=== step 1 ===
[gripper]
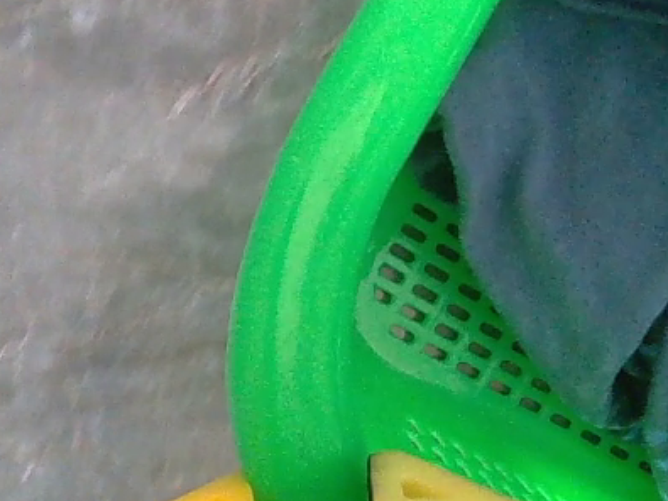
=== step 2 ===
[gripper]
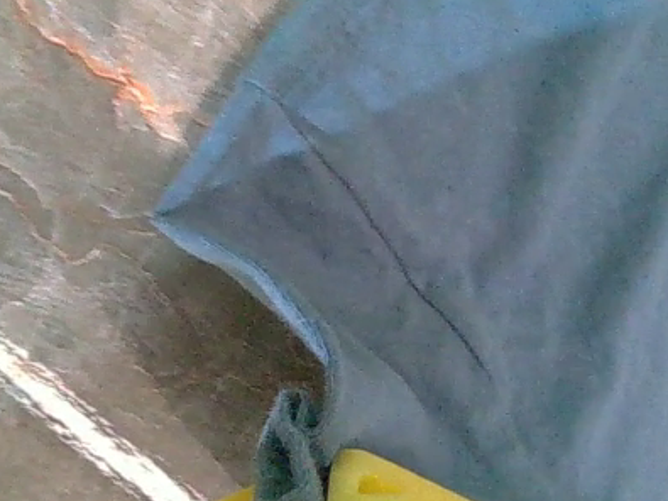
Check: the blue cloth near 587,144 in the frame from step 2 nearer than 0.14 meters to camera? no
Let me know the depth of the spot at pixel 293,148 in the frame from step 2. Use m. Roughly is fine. About 0.17 meters.
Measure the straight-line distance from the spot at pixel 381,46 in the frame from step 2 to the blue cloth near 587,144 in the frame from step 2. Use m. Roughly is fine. About 0.07 meters.
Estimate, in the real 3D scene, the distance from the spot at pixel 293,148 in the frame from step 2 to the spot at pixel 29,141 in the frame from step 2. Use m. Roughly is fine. About 0.06 meters.
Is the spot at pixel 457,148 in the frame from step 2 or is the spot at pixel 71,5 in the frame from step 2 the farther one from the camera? That's the spot at pixel 457,148 in the frame from step 2.
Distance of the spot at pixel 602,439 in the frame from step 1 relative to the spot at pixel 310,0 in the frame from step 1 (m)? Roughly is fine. Somewhere around 0.14 meters.
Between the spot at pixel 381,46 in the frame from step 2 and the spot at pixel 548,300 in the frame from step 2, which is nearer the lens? The closer one is the spot at pixel 381,46 in the frame from step 2.
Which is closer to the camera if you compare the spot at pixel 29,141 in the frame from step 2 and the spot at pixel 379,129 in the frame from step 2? the spot at pixel 29,141 in the frame from step 2
